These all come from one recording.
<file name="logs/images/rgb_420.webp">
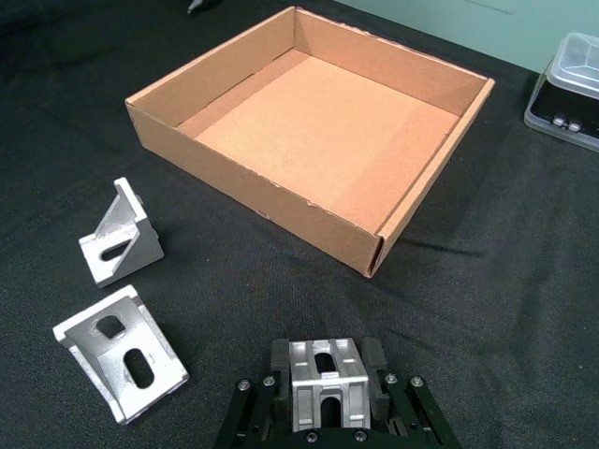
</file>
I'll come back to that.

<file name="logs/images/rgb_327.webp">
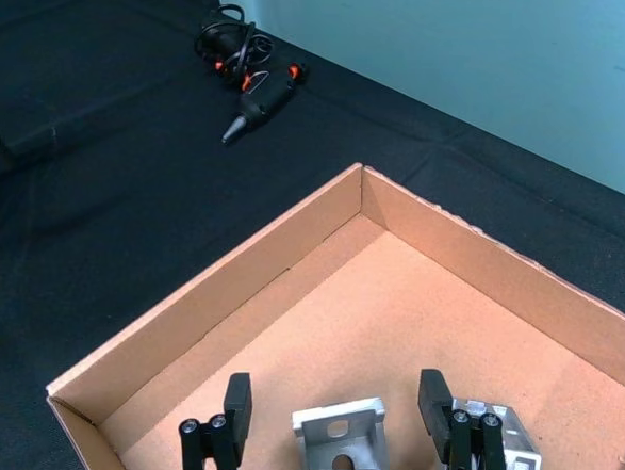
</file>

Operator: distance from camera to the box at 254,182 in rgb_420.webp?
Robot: The depth is 0.225 m.
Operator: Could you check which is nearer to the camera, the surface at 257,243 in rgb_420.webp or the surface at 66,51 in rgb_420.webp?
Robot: Going with the surface at 257,243 in rgb_420.webp.
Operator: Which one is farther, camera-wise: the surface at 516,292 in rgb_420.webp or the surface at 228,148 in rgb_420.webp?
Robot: The surface at 228,148 in rgb_420.webp is farther.
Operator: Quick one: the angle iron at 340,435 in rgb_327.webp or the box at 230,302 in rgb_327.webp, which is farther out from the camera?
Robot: I'd go with the box.
